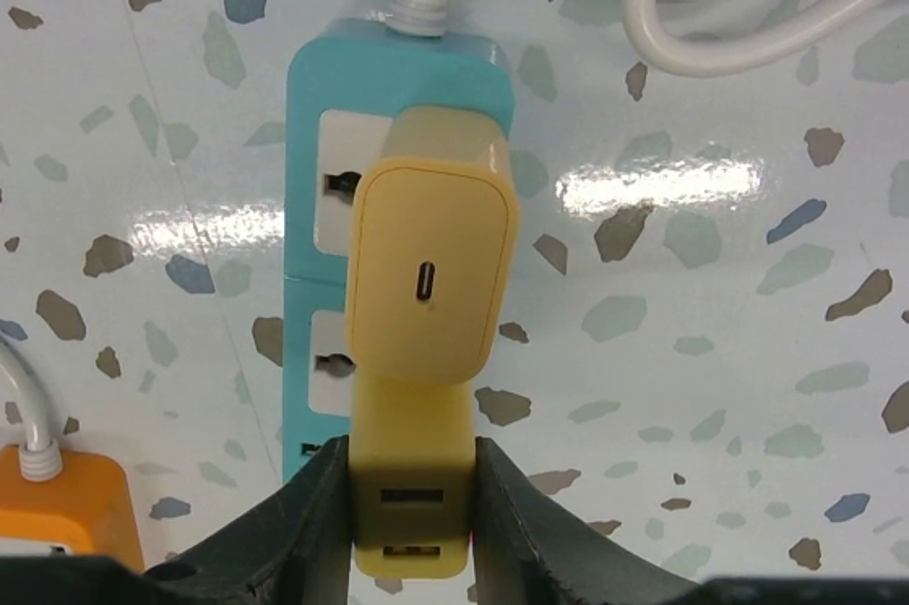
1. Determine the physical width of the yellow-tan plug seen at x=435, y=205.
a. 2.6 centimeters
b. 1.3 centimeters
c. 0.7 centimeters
a
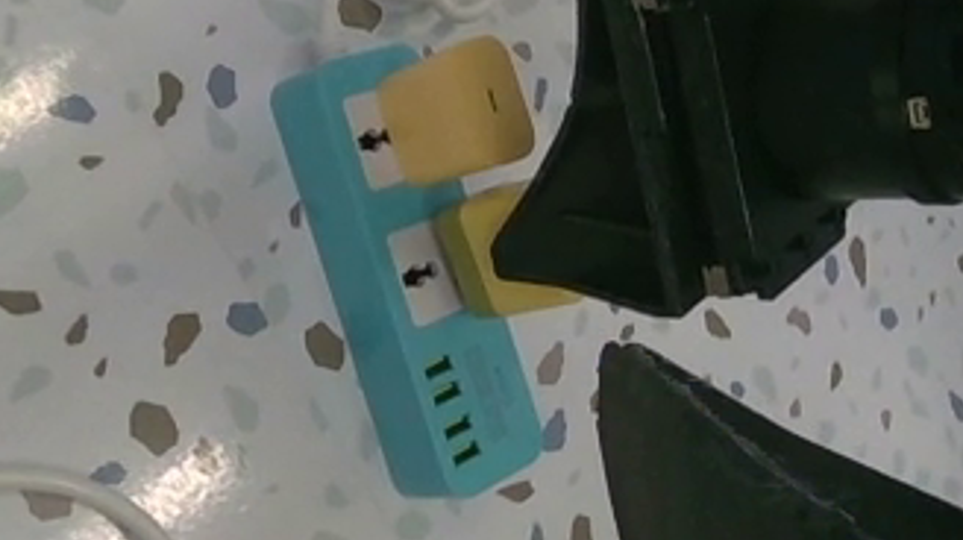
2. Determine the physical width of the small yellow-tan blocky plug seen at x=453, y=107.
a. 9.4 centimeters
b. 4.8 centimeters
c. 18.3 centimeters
b
